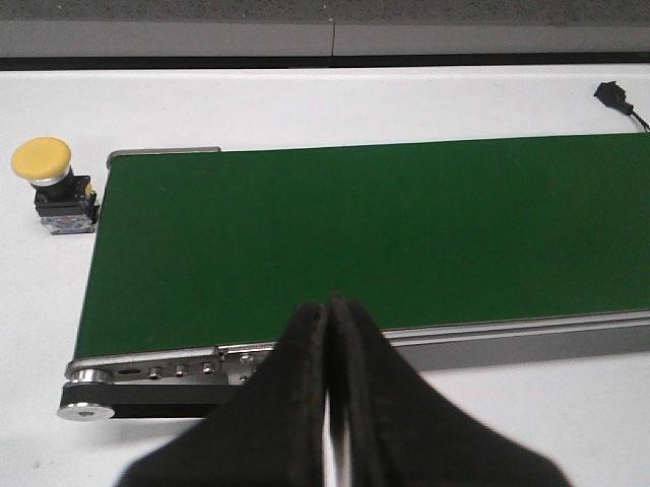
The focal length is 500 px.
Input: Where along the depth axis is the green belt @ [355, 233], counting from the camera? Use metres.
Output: 0.330 metres.
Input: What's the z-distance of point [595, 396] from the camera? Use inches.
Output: 13.4 inches.
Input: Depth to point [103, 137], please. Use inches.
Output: 18.1 inches.
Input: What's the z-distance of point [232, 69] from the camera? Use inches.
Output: 20.8 inches.
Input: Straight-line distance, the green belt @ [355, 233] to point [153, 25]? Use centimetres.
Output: 31.6 centimetres.
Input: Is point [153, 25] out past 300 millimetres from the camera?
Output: Yes.
